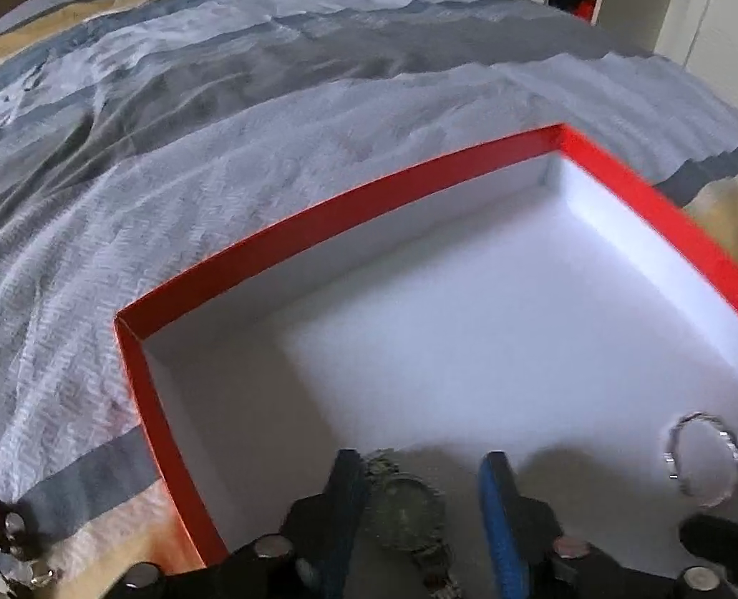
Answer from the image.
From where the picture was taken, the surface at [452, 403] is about 14cm away.
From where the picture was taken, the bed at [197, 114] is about 27cm away.
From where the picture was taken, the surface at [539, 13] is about 51cm away.
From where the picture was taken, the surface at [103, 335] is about 16cm away.
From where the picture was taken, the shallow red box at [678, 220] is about 15cm away.
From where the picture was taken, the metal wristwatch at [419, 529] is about 11cm away.
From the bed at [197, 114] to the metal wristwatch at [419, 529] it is 28cm.
